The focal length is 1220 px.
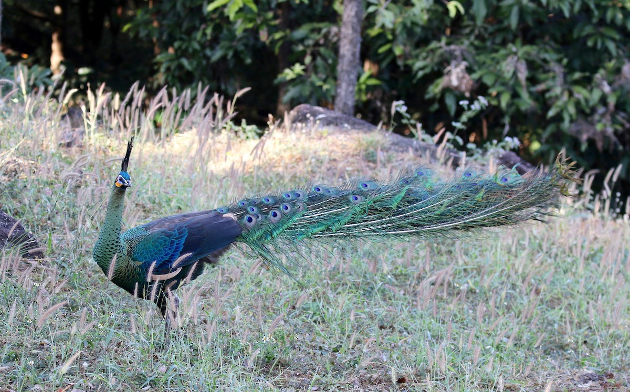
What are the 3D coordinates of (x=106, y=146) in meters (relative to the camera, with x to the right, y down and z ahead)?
(-2.07, -0.49, 12.04)

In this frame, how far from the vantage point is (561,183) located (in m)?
8.35

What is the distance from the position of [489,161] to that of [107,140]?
4901 millimetres

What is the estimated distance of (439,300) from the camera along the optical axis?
1020 cm

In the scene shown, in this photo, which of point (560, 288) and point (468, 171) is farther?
point (560, 288)

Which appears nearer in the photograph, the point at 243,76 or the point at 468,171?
the point at 468,171

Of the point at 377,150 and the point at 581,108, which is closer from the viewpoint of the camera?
the point at 377,150

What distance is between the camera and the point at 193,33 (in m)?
17.7

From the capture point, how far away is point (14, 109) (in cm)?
1168

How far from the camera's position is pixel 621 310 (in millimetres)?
9578

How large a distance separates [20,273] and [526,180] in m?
3.51

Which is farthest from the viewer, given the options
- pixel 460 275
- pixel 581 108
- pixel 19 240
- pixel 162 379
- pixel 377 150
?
pixel 581 108

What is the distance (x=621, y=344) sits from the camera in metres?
9.45

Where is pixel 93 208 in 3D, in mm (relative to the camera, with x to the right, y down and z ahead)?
(-1730, 94, 9484)

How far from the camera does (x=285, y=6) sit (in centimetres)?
1853

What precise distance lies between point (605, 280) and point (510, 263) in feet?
3.02

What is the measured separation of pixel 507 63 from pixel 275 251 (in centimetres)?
893

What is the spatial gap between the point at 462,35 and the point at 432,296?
10.8m

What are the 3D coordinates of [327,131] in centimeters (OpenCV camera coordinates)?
(15, -79, 1495)

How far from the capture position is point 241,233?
7.91 meters

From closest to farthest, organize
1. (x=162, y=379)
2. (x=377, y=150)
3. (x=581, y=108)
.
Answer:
(x=162, y=379)
(x=377, y=150)
(x=581, y=108)

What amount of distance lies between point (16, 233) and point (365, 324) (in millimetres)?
2659

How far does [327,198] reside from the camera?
831 cm
